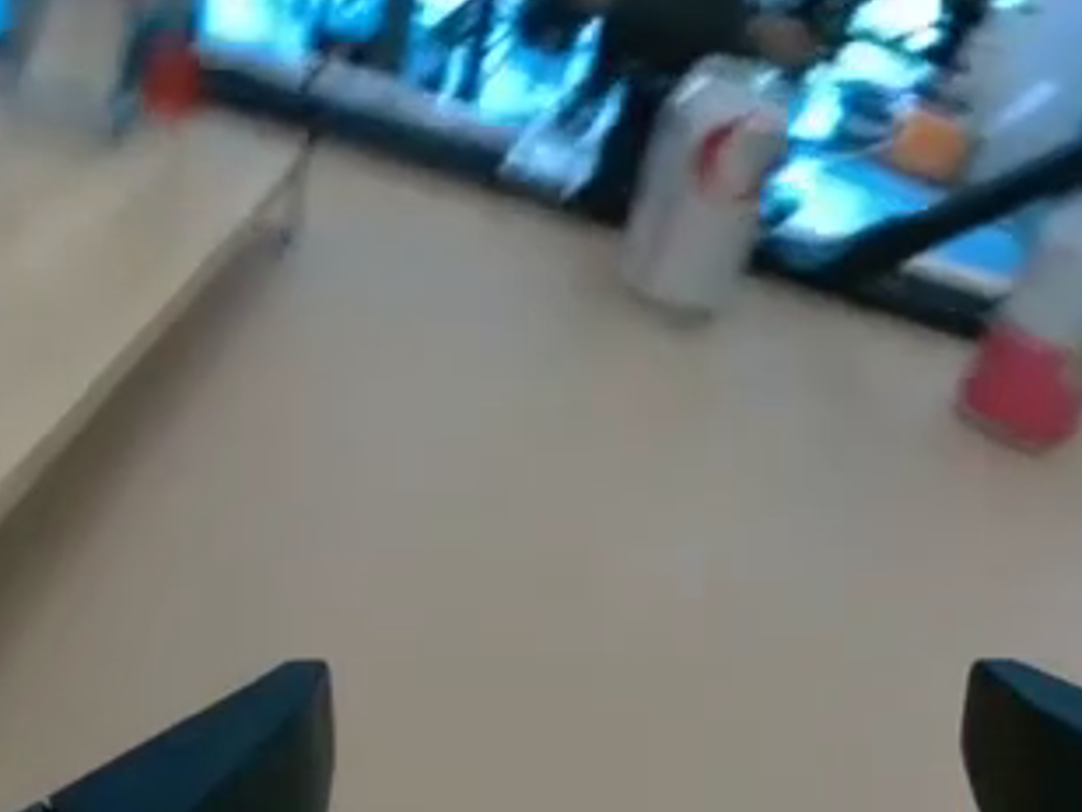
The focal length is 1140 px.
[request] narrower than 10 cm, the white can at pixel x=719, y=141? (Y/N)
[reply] Y.
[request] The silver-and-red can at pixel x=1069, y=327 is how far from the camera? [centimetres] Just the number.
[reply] 55.9
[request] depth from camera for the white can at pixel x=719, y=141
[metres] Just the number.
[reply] 0.570
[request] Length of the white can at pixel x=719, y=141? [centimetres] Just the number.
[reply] 12.8
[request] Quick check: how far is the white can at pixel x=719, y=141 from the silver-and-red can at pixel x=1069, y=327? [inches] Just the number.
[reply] 7.7
